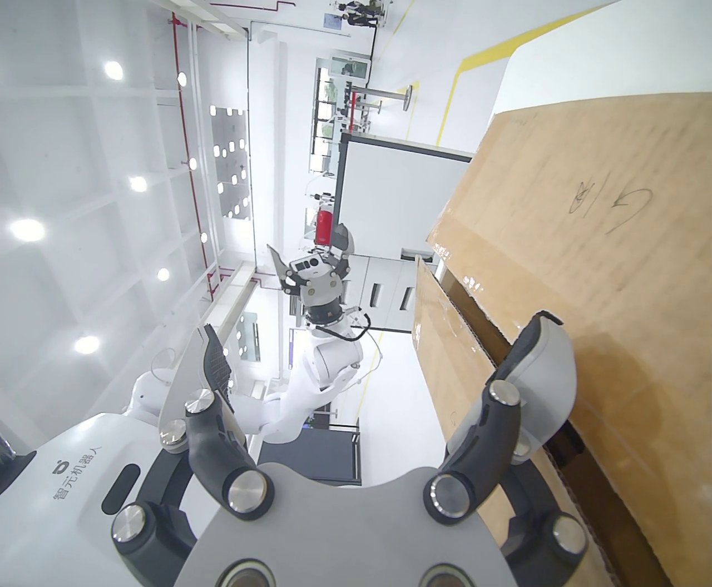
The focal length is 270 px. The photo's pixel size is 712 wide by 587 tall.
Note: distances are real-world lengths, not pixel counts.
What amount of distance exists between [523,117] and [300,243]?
6.33m

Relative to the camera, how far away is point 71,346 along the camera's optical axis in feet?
11.02

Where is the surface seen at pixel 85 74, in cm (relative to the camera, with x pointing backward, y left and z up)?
(-300.6, 340.3, 283.3)

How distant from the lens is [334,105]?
15.296ft

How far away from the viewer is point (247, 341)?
19.261 feet

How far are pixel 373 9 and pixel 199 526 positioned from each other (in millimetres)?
5901

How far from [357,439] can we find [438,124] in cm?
264.3

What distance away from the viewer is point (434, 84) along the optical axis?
7.624 feet

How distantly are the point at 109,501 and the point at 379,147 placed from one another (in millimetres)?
895

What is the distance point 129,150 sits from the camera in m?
3.88

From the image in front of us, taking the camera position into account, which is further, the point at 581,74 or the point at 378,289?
the point at 378,289

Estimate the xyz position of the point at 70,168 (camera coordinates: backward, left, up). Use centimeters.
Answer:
(-312.5, 355.5, 162.7)

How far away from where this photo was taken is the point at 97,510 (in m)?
0.30

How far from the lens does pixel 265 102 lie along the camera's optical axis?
4832 millimetres

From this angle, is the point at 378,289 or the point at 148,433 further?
the point at 378,289

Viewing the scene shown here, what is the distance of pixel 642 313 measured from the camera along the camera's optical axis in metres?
0.08

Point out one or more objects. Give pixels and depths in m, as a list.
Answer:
- box (601, 232): 0.121 m

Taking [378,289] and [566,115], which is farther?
[378,289]
